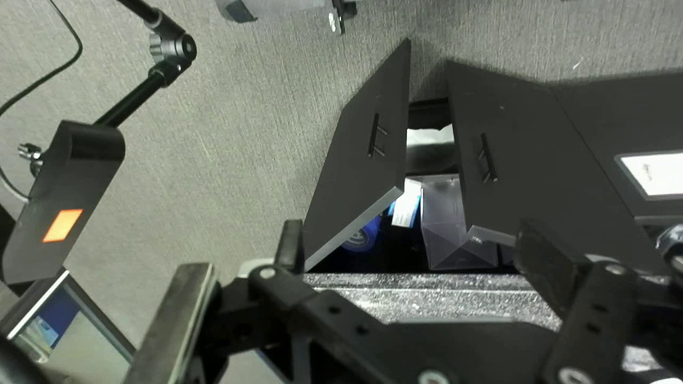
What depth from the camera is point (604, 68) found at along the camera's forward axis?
3.885ft

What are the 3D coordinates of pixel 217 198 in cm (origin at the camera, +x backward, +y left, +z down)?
(-176.2, 56.5, 2.4)

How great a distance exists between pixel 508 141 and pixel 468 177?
0.223m

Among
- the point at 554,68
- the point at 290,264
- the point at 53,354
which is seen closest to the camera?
the point at 290,264

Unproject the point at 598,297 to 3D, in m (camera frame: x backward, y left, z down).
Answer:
(-0.099, -0.064, 0.026)

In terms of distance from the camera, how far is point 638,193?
29.94 inches

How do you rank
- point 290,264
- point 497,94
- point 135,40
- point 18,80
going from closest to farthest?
point 290,264
point 497,94
point 135,40
point 18,80

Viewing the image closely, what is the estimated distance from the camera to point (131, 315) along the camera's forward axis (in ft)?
8.177

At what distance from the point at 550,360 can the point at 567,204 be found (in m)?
0.716

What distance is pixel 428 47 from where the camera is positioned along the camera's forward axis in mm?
1225

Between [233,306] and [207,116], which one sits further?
[207,116]

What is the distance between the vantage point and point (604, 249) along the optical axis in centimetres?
61.1

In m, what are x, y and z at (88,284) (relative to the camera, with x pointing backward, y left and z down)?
(-2.353, 1.526, 0.545)

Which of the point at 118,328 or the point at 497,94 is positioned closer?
the point at 497,94

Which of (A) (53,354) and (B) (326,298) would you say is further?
(A) (53,354)

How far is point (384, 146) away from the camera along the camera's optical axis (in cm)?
71.4

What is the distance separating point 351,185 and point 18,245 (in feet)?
1.717

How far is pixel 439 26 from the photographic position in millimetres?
1184

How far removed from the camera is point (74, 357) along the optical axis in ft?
8.092

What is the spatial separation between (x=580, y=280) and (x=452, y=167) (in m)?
0.880

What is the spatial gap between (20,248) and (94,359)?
2.881 m

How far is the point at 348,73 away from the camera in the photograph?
4.321 ft

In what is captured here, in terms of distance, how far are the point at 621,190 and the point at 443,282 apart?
0.439 m
